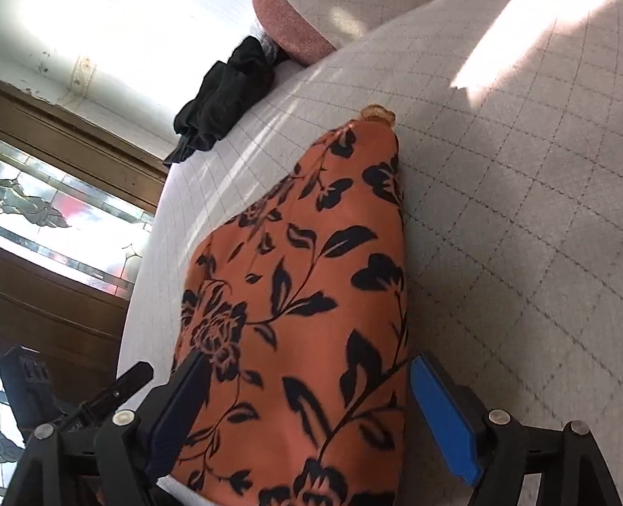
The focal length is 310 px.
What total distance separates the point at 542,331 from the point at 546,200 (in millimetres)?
80

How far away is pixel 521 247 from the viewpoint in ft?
0.496

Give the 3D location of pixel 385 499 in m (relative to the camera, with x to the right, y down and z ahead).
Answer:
(0.035, 0.114, 0.107)

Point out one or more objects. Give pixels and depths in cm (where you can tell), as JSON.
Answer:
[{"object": "black garment", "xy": [223, 106], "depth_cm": 50.0}, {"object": "stained-glass window", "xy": [16, 212]}]

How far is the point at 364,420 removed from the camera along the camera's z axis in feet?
0.405

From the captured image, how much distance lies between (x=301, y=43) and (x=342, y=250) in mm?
475

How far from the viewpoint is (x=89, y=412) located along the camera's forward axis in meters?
0.143

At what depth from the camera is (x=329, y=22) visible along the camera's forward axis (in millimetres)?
411

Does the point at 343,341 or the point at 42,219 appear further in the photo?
the point at 42,219

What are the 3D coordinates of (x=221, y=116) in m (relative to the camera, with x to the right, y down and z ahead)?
(-0.163, -0.250, 0.510)

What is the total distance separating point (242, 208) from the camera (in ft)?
1.260

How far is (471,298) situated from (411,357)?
5.1 centimetres

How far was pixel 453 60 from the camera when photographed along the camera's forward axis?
243 millimetres

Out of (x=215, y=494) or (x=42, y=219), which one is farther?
(x=42, y=219)

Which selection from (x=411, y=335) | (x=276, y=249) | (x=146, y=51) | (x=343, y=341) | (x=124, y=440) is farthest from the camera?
(x=146, y=51)

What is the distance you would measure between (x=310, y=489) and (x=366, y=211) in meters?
0.152

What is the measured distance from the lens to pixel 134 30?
0.664 meters

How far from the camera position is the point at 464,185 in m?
0.194
